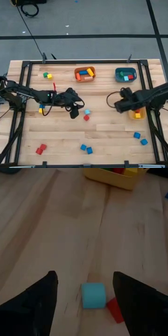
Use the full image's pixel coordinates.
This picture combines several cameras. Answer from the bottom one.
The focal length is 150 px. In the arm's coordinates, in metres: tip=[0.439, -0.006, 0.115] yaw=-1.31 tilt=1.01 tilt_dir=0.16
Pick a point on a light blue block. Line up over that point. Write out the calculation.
Light blue block: pixel (92, 295)
Going straight down, the gripper lands at: (69, 319)
Gap right in the image ≈ 0.027 m
Gap up in the image ≈ 0.025 m
Image right, in the arm's axes = (cos(yaw), sin(yaw)) = (cos(-1.31), sin(-1.31)) = (0.258, -0.966)
Image up, in the arm's axes = (-sin(yaw), cos(yaw)) = (0.966, 0.258)
Move = gap right × image right + gap up × image up = 0.027 × (0.258, -0.966) + 0.025 × (0.966, 0.258) = (0.031, -0.020) m
New position = tip + move = (0.439, -0.006) + (0.031, -0.020) = (0.470, -0.026) m
Length of the move = √(0.031² + (-0.020)²) = 0.037 m
Lined up already (within 0.02 m)? 0.037 ≥ 0.02, so no
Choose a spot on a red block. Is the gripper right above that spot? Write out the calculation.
Red block: pixel (114, 309)
Going straight down, the gripper lands at: (69, 319)
Gap right in the image ≈ 0.056 m
Gap up in the image ≈ 0.010 m
Image right, in the arm's axes = (cos(yaw), sin(yaw)) = (cos(-1.31), sin(-1.31)) = (0.258, -0.966)
Image up, in the arm's axes = (-sin(yaw), cos(yaw)) = (0.966, 0.258)
Move = gap right × image right + gap up × image up = 0.056 × (0.258, -0.966) + 0.010 × (0.966, 0.258) = (0.024, -0.052) m
New position = tip + move = (0.439, -0.006) + (0.024, -0.052) = (0.463, -0.058) m
Length of the move = √(0.024² + (-0.052)²) = 0.057 m
Lined up (within 0.02 m)? 0.057 ≥ 0.02, so no
